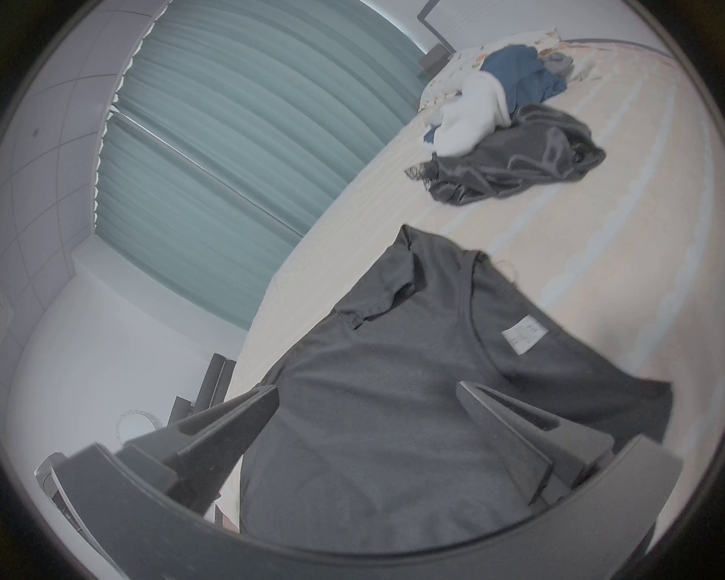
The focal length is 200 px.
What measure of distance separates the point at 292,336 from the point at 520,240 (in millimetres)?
481

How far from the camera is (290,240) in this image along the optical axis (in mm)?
1640

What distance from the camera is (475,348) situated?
140mm

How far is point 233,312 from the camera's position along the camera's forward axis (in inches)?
85.54

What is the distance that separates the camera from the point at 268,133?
1077 mm

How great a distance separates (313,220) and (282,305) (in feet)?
3.491

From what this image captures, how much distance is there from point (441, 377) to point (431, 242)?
6.25 inches

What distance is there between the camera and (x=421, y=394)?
15.4cm

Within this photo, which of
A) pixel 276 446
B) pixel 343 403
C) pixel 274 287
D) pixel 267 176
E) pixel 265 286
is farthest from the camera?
pixel 265 286

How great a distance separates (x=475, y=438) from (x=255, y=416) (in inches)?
5.33

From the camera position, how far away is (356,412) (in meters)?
0.198

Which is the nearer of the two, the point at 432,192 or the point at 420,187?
the point at 432,192

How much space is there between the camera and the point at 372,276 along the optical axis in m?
0.300

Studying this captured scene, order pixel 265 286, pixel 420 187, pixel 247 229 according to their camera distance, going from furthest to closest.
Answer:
pixel 265 286
pixel 247 229
pixel 420 187

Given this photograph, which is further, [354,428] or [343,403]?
[343,403]

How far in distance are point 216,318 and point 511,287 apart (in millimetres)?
2883

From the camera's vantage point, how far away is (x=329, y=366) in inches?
11.06

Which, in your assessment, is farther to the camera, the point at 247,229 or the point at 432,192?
the point at 247,229

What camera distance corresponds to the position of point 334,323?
333mm

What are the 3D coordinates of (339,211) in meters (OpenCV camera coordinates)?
(-0.101, -0.351, 0.836)

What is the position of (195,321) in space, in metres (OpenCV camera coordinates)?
(-2.042, 0.388, 1.940)

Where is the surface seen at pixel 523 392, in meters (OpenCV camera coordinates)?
(0.106, 0.067, 0.096)

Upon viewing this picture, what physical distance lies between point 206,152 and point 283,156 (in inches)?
25.93
